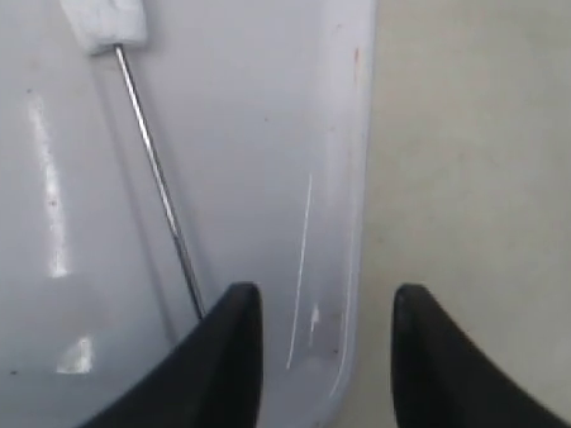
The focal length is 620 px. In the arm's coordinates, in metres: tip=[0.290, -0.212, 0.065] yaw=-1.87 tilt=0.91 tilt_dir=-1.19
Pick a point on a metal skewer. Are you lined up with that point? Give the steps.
Metal skewer: pixel (180, 246)
Where the gripper would land if it went straight down: (144, 309)
Gap right in the picture ≈ 0.010 m
Gap up in the picture ≈ 0.017 m
Picture right, in the arm's axes = (cos(yaw), sin(yaw)) = (cos(-1.87), sin(-1.87)) = (-0.295, -0.956)
Picture up, in the arm's axes = (-sin(yaw), cos(yaw)) = (0.956, -0.295)
Move = gap right × picture right + gap up × picture up = 0.010 × (-0.295, -0.956) + 0.017 × (0.956, -0.295) = (0.013, -0.015) m
Target = tip + move = (0.290, -0.212) + (0.013, -0.015) = (0.303, -0.227) m
Length of the move = √(0.013² + (-0.015)²) = 0.01985 m
Lined up (within 0.02 m)? 0.01985 < 0.02, so yes
